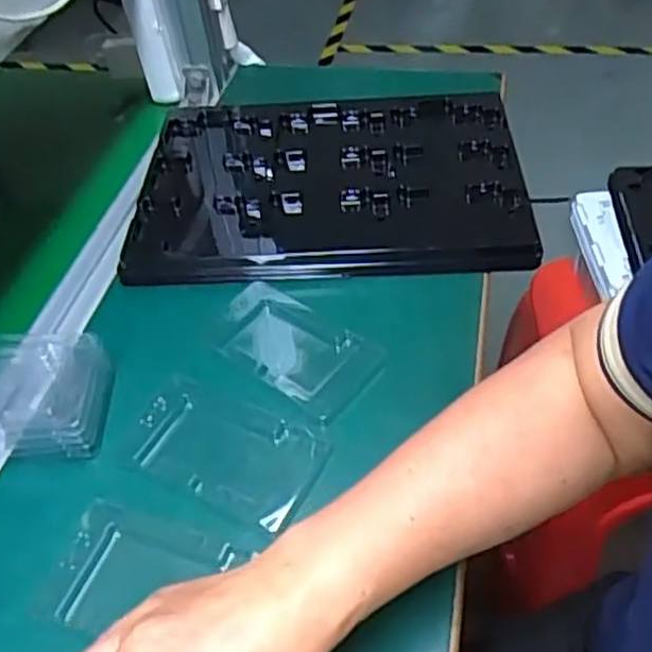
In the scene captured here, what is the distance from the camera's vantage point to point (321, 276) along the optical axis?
1.899ft

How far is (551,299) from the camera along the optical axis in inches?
37.26

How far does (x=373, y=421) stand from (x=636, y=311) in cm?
20.3

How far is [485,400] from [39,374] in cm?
31.8

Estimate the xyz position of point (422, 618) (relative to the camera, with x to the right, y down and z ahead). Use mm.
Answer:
(50, 152, 391)

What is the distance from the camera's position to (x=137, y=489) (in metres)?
0.463

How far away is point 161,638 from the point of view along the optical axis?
1.053ft

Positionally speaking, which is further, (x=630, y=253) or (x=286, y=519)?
(x=630, y=253)

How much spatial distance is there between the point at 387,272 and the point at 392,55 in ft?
6.059

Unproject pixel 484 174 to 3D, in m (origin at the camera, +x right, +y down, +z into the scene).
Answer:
(0.138, -0.132, 0.630)

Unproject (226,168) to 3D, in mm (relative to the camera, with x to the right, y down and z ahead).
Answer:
(-92, -146, 676)

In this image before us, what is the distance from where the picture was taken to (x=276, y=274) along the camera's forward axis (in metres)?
0.581

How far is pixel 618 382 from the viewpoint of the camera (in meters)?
0.356

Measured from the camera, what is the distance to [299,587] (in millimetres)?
337

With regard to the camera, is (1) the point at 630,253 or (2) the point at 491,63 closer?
(1) the point at 630,253

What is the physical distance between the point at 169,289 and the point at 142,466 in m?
0.166

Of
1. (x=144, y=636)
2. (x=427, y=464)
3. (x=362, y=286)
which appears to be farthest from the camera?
(x=362, y=286)

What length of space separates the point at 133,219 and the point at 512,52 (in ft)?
5.779

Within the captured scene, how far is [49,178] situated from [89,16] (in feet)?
0.661

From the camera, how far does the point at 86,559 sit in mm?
433

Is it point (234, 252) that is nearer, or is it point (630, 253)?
point (234, 252)

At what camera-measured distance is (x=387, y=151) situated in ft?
2.117

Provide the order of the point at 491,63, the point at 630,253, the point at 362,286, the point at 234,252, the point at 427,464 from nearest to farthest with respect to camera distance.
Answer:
the point at 427,464, the point at 362,286, the point at 234,252, the point at 630,253, the point at 491,63
